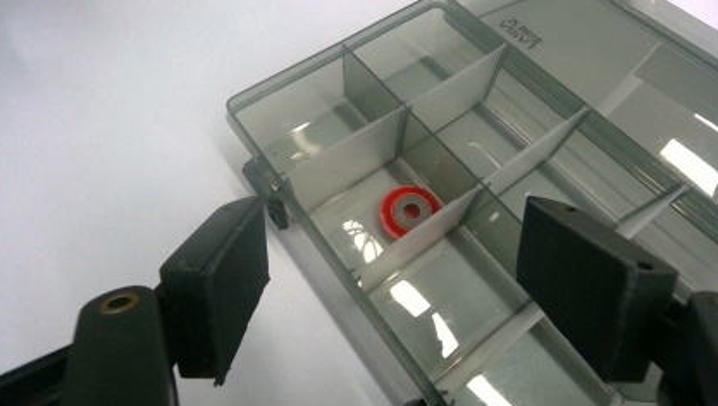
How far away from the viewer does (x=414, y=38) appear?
21.4cm

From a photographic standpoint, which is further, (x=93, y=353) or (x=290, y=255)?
(x=290, y=255)

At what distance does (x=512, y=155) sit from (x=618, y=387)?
0.373ft

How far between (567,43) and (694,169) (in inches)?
3.97

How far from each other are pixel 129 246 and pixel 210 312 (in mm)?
140

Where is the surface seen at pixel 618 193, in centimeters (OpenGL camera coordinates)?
(13.2, 0.5, -18.9)

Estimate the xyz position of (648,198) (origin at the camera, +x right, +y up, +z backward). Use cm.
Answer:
(14.5, 0.2, -18.7)

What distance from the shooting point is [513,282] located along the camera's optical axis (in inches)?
6.67

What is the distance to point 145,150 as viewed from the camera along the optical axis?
0.663 ft

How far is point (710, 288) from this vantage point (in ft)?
0.554

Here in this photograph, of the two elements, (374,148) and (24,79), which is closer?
(374,148)

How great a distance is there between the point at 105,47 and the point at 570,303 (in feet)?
0.931

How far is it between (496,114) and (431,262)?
96 millimetres

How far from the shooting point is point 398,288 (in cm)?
16.9

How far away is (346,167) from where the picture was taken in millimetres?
173

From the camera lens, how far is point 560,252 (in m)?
0.084

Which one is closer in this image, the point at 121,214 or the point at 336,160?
the point at 336,160

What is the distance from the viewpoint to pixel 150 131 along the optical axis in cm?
20.7

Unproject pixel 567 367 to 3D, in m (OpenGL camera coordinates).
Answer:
(0.086, -0.068, -0.154)

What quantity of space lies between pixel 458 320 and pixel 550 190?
3.27 inches

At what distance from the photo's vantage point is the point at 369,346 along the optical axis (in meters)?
0.159

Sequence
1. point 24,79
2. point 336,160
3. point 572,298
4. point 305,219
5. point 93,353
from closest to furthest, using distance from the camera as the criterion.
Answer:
point 93,353 → point 572,298 → point 305,219 → point 336,160 → point 24,79

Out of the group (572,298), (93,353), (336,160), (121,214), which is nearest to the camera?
(93,353)
